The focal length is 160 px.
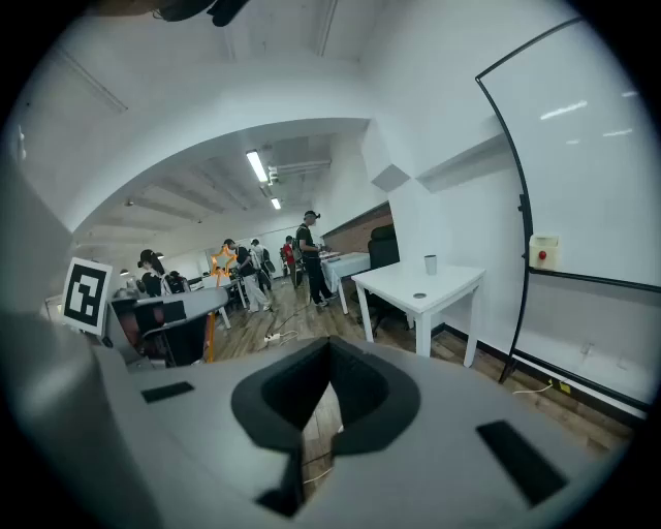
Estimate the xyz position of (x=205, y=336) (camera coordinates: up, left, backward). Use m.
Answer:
(-0.091, 0.156, -0.153)

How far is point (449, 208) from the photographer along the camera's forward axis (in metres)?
1.023

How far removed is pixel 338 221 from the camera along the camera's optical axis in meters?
3.460

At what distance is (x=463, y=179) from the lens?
0.829 metres

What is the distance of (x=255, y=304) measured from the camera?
128.52 inches

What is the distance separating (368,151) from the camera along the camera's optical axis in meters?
1.314

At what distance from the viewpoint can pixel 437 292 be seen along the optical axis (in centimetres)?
66.7

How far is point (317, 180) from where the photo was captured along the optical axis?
167.38 inches

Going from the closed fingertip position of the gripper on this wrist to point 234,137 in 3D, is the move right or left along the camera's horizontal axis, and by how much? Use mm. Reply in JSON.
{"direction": "left", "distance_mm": 802}

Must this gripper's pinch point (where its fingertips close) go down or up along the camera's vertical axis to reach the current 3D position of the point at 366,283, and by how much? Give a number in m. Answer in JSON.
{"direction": "down", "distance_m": 0.095}

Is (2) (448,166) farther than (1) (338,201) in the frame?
No

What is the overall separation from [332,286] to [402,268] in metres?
1.108

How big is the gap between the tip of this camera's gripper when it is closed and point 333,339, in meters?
0.012

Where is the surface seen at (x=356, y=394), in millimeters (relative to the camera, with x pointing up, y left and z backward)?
(-76, -15, -75)

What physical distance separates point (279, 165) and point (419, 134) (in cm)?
266.5

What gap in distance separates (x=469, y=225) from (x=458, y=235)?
0.126m

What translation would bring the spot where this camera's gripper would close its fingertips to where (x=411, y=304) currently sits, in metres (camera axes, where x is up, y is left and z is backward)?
(-0.133, -0.374, -0.542)

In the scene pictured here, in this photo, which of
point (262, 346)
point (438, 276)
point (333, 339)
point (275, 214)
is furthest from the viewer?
point (275, 214)

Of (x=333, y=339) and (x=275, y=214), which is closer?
(x=333, y=339)

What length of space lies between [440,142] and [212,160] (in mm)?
3800

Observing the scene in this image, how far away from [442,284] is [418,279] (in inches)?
7.00

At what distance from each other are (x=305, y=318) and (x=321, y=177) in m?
3.483

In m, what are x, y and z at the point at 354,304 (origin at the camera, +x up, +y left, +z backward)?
(-0.673, -0.399, -2.498)

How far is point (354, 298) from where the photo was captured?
173.9cm

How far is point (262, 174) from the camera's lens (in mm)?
2806

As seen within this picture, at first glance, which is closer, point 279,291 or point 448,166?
point 448,166

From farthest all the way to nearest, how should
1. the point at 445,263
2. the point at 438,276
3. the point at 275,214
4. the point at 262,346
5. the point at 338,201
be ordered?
the point at 275,214 → the point at 338,201 → the point at 262,346 → the point at 445,263 → the point at 438,276
